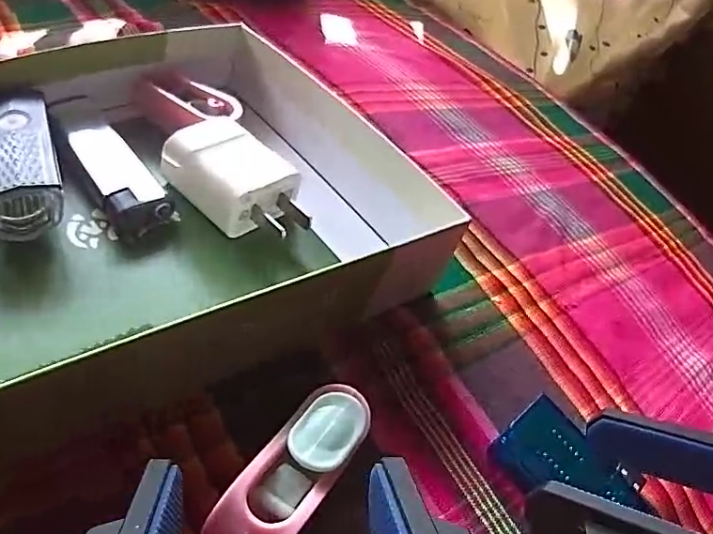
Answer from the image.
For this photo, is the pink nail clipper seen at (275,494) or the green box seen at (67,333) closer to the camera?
Looks like the pink nail clipper.
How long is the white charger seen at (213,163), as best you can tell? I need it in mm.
Probably 50 mm.
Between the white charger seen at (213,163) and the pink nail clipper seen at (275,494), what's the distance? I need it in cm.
11.5 cm or so.
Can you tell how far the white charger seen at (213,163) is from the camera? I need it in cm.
Approximately 19.1 cm.
